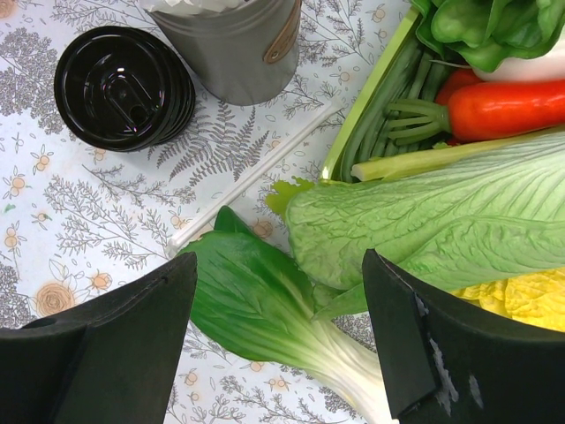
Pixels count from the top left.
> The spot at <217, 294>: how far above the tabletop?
It's 2.6 inches up.
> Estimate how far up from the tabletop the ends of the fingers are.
The drop is 7.6 inches.
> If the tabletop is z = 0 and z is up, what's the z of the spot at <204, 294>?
Its height is 2.6 inches.
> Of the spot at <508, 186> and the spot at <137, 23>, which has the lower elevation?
It's the spot at <137, 23>.
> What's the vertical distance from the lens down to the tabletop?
The camera is at 13.4 inches.
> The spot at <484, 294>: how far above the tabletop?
It's 4.1 inches up.
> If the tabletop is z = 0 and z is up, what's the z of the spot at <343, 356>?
Its height is 1.9 inches.
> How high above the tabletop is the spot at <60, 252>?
It's 0.0 inches up.
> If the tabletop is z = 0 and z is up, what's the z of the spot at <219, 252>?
It's 2.6 inches up.
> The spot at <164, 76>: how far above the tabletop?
It's 3.6 inches up.
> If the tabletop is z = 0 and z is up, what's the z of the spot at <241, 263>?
It's 2.5 inches up.
